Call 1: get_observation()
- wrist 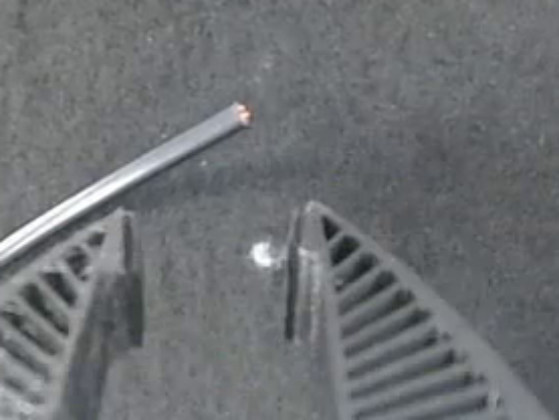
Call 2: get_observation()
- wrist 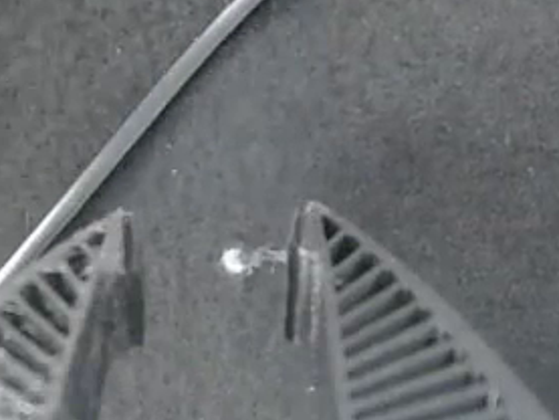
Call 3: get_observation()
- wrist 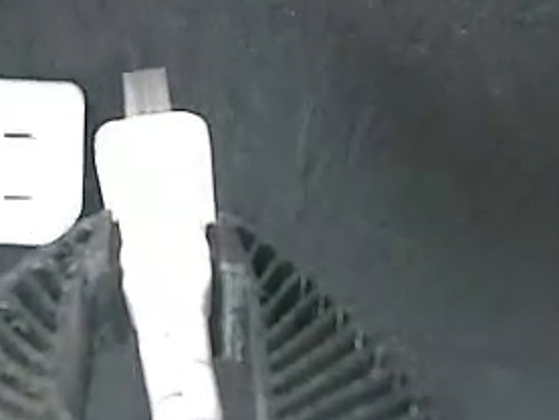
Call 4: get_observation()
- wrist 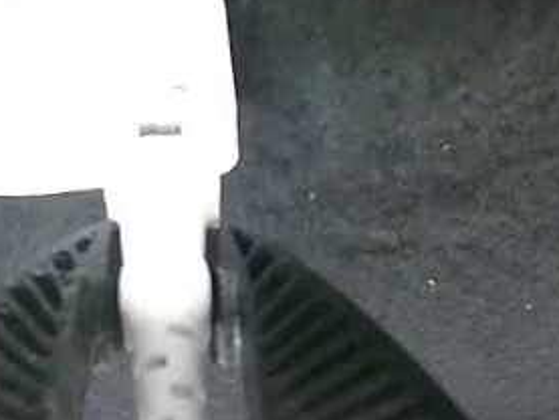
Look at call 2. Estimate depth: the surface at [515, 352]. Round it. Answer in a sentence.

The depth of the surface at [515, 352] is 7 inches.

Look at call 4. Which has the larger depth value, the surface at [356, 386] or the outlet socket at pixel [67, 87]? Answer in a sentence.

For the surface at [356, 386] versus the outlet socket at pixel [67, 87], the deeper object is the outlet socket at pixel [67, 87].

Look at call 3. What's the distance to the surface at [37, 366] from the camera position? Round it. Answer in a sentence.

By my estimate, the surface at [37, 366] is 4 inches from the camera.

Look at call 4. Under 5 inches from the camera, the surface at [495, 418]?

No.

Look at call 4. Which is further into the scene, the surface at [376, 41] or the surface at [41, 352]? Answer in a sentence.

Looking at the surface at [376, 41] and the surface at [41, 352], the one further back is the surface at [376, 41].

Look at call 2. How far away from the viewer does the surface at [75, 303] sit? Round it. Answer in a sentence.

The z-distance from the camera to the surface at [75, 303] is 4 inches.

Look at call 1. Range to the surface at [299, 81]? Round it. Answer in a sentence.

The distance from the camera to the surface at [299, 81] comes out to 7 inches.

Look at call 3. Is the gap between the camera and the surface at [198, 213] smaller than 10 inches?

Yes.

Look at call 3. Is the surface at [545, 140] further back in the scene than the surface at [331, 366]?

Yes.

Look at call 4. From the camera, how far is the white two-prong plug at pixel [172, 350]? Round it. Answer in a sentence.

The estimated depth of the white two-prong plug at pixel [172, 350] from the camera is 5 inches.

